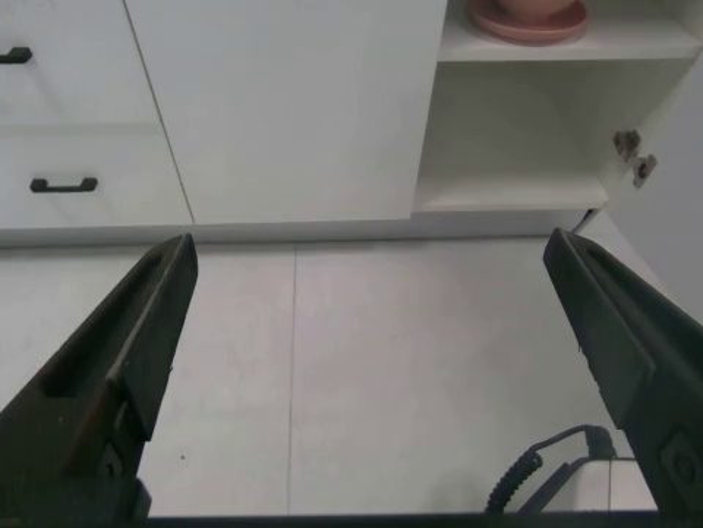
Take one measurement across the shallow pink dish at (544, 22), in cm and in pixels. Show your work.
Physical size ≈ 15.3 cm
Edge pixels: (475, 22), (586, 22)
Size in the image = 586 - 475 = 111 px
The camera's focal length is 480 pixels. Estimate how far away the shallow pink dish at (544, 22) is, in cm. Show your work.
Distance = focal length × physical size / size in the image = 480 × 15.3 / 111 = 66.2 cm
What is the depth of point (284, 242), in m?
0.975
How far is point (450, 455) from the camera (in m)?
0.716
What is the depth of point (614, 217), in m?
0.857
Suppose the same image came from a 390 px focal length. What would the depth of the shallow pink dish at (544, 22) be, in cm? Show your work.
Distance = focal length × physical size / size in the image = 390 × 15.3 / 111 = 53.8 cm
